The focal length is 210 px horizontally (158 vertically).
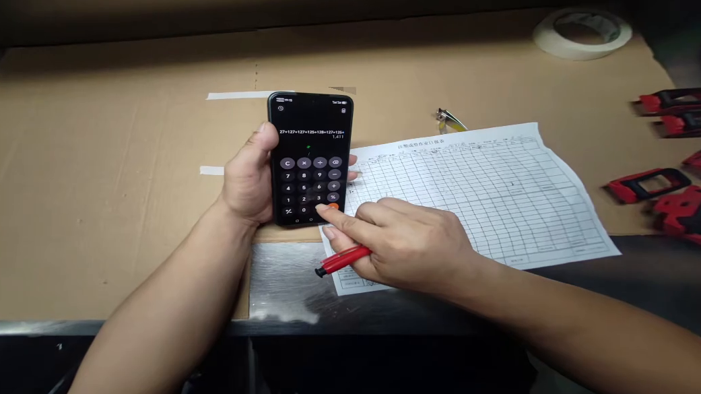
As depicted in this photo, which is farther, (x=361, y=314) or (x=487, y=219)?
(x=487, y=219)

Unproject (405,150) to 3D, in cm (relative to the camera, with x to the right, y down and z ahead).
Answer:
(6.2, -7.4, 28.1)

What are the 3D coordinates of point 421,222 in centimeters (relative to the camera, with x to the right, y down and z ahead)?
(4.7, 2.4, 16.9)

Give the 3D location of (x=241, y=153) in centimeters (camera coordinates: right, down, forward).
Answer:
(-8.0, -4.3, 14.4)

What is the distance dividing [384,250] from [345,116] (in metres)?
0.155

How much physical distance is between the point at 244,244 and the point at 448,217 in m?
0.177

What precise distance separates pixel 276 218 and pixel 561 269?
0.308 meters

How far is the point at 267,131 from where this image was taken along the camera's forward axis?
144 millimetres

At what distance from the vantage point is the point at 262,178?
0.165m

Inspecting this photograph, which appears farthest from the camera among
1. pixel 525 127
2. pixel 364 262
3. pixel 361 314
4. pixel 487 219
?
pixel 525 127

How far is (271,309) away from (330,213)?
0.512 feet

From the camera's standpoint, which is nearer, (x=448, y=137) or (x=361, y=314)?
(x=361, y=314)

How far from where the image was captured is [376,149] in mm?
278

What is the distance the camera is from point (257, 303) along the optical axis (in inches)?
8.42

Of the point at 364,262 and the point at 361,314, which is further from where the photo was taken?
the point at 361,314

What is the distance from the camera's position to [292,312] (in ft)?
0.719

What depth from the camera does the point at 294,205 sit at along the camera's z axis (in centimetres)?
21.1

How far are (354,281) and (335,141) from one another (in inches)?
7.58

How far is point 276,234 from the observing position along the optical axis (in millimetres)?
234

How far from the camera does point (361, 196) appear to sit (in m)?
0.261

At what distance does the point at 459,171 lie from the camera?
286 millimetres

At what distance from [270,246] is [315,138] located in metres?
0.164

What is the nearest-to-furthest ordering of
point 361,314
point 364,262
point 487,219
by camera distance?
point 364,262 → point 361,314 → point 487,219
